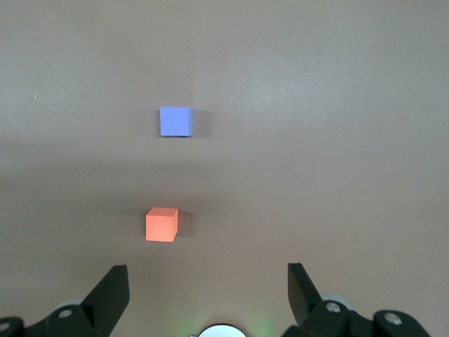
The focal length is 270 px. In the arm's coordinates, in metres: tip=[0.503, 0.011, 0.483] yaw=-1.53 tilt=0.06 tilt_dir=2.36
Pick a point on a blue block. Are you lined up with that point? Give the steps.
Blue block: pixel (177, 119)
Spot straight below the gripper: (229, 162)
Offset right in the picture ≈ -0.107 m
Offset up in the picture ≈ 0.100 m
Picture right, in the arm's axes = (cos(yaw), sin(yaw)) = (cos(-1.53), sin(-1.53)) = (0.041, -0.999)
Picture up, in the arm's axes = (-sin(yaw), cos(yaw)) = (0.999, 0.041)
Move = offset right × picture right + offset up × picture up = -0.107 × (0.041, -0.999) + 0.100 × (0.999, 0.041) = (0.096, 0.111) m
Target = tip + move = (0.503, 0.011) + (0.096, 0.111) = (0.599, 0.122) m
Distance to move = √(0.096² + 0.111²) = 0.147 m
Lined up (within 0.02 m)? 0.147 ≥ 0.02, so no
